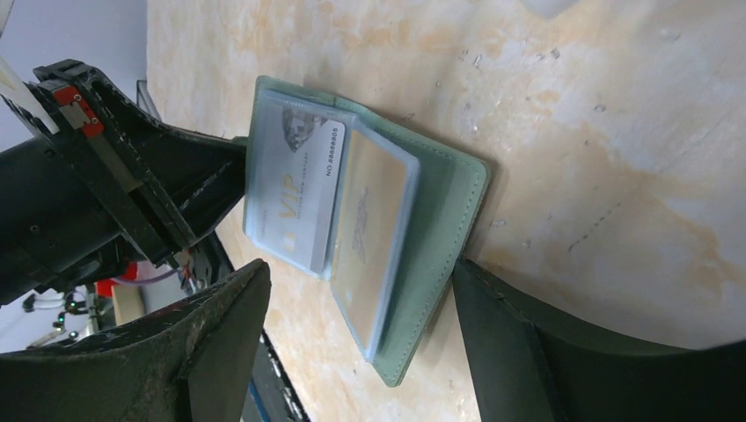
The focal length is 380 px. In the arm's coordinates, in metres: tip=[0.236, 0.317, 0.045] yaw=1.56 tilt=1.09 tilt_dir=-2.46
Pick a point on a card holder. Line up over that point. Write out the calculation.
Card holder: pixel (454, 173)
Spot straight below the gripper: (390, 260)
Offset right in the image ≈ 0.025 m
Offset up in the image ≈ 0.036 m
Image right, in the arm's axes = (cos(yaw), sin(yaw)) = (cos(1.56), sin(1.56)) = (0.011, 1.000)
Image up, in the arm's axes = (-sin(yaw), cos(yaw)) = (-1.000, 0.011)
Move = offset right · image right + offset up · image up = 0.025 · (0.011, 1.000) + 0.036 · (-1.000, 0.011) = (-0.036, 0.025) m
Goal = tip + move = (0.236, 0.317) + (-0.036, 0.025) = (0.200, 0.342) m
Length of the move = √((-0.036)² + 0.025²) = 0.044 m
Lined up before moving (within 0.02 m)? 0.044 ≥ 0.02, so no
